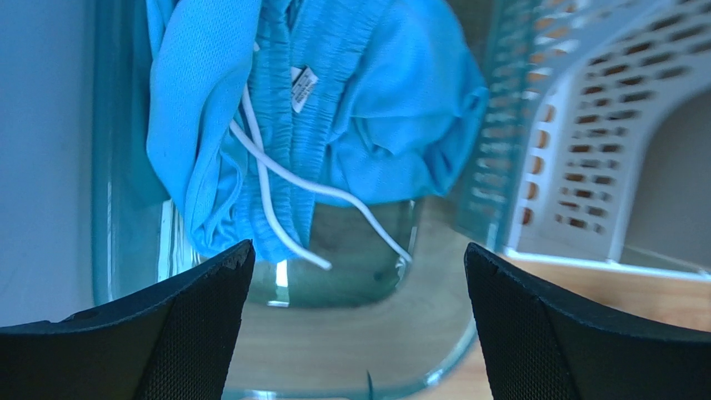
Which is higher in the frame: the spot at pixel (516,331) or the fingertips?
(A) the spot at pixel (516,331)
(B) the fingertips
(B) the fingertips
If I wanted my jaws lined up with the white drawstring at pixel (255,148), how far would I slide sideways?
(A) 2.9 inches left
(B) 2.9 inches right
(A) 2.9 inches left
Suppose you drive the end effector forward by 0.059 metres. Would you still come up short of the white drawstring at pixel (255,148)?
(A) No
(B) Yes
(B) Yes
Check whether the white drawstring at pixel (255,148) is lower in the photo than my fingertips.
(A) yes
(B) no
(B) no
